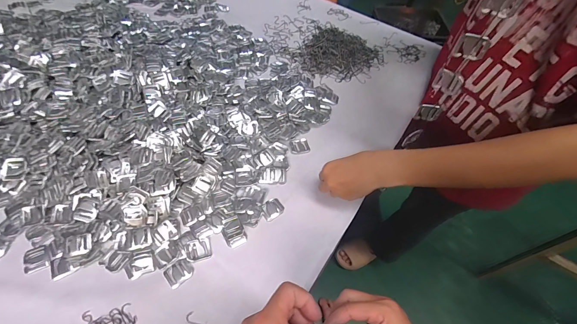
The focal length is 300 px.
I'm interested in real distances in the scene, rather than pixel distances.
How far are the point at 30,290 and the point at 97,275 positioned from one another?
8.1 centimetres

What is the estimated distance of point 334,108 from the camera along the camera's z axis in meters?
0.60

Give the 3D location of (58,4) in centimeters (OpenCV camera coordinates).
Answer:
(-55.4, -37.8, 72.0)

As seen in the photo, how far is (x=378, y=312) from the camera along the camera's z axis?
29.1 centimetres

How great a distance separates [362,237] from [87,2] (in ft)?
3.70

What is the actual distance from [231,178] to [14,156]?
0.33m

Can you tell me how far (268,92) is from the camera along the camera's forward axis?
587 millimetres

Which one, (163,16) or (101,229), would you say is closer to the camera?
(101,229)

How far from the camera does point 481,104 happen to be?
51.0 centimetres

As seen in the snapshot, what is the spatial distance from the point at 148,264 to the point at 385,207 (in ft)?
2.93

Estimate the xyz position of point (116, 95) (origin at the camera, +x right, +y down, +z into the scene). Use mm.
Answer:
(-294, -113, 509)

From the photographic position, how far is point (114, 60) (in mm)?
539

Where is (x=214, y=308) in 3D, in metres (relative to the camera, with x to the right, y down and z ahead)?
(-0.098, 0.194, 0.388)

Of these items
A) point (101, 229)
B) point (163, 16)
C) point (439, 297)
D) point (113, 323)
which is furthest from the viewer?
point (439, 297)

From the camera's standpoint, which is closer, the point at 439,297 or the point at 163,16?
the point at 163,16

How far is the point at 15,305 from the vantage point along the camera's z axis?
1.218ft

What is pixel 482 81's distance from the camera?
1.625 feet

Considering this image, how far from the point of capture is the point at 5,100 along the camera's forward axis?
490mm

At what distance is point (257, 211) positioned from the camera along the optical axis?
0.46 meters

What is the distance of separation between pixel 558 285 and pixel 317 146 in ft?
4.16

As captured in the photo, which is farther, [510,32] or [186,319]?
[510,32]

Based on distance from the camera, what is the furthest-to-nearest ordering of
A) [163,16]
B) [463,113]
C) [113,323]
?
[163,16], [463,113], [113,323]

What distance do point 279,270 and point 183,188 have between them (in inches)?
7.84
